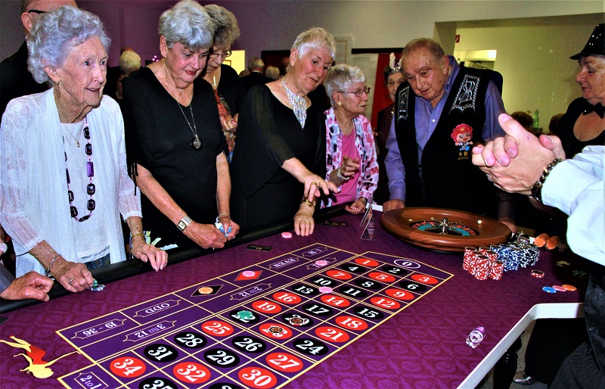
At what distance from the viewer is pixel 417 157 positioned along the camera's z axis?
2.97 m

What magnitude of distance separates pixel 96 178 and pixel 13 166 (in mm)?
310

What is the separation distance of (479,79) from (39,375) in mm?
2658

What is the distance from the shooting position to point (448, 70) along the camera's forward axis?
2895mm

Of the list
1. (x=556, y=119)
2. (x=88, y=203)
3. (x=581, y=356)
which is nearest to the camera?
(x=581, y=356)

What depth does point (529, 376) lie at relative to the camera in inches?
116

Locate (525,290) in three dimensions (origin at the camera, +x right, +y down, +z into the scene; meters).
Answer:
(0.84, 0.36, 1.79)

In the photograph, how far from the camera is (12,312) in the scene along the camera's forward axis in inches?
56.9

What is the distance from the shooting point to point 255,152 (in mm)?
2775

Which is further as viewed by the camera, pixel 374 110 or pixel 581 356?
pixel 374 110

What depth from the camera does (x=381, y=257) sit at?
2.04 meters

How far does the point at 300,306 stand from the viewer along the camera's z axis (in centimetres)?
154

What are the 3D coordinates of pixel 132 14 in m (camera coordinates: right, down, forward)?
(-4.00, -4.23, 11.25)

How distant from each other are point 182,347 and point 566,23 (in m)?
7.69

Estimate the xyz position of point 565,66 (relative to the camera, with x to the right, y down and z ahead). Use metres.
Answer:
(4.00, -1.94, 7.26)

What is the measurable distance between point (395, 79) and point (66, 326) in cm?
398

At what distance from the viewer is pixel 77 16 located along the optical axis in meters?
1.78

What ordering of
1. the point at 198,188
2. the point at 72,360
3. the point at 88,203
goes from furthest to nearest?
the point at 198,188
the point at 88,203
the point at 72,360

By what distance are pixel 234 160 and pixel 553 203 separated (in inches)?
79.6

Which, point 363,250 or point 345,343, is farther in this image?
point 363,250

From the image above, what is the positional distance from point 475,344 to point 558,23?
284 inches

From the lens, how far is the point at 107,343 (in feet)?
4.20
